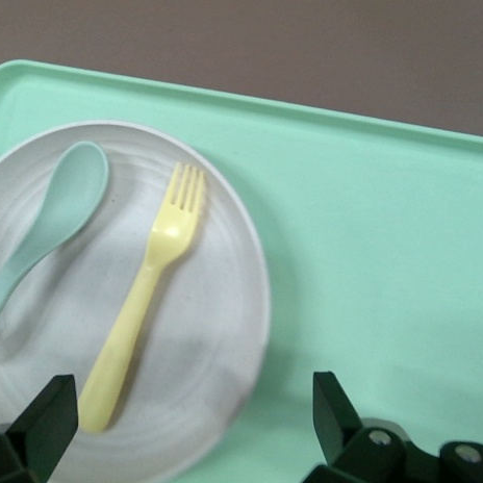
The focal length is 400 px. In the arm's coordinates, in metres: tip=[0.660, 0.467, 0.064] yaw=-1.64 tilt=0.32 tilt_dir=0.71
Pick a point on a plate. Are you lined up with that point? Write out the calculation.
Plate: at (198, 316)
Going straight down, the gripper lands at: (222, 358)
Error right in the image ≈ -0.014 m
Error up in the image ≈ 0.021 m
Image right, in the arm's axes = (cos(yaw), sin(yaw)) = (cos(-1.64), sin(-1.64)) = (-0.069, -0.998)
Image up, in the arm's axes = (-sin(yaw), cos(yaw)) = (0.998, -0.069)
Move = error right × image right + error up × image up = -0.014 × (-0.069, -0.998) + 0.021 × (0.998, -0.069) = (0.022, 0.013) m
New position = tip + move = (0.660, 0.467) + (0.022, 0.013) = (0.682, 0.480) m
Length of the move = √(0.022² + 0.013²) = 0.026 m
Lined up (within 0.02 m)? 0.026 ≥ 0.02, so no
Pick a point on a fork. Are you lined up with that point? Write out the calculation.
Fork: at (143, 296)
Going straight down, the gripper lands at: (222, 358)
Error right in the image ≈ -0.042 m
Error up in the image ≈ 0.033 m
Image right, in the arm's axes = (cos(yaw), sin(yaw)) = (cos(-1.64), sin(-1.64)) = (-0.069, -0.998)
Image up, in the arm's axes = (-sin(yaw), cos(yaw)) = (0.998, -0.069)
Move = error right × image right + error up × image up = -0.042 × (-0.069, -0.998) + 0.033 × (0.998, -0.069) = (0.036, 0.040) m
New position = tip + move = (0.660, 0.467) + (0.036, 0.040) = (0.696, 0.507) m
Length of the move = √(0.036² + 0.040²) = 0.054 m
Lined up (within 0.02 m)? 0.054 ≥ 0.02, so no
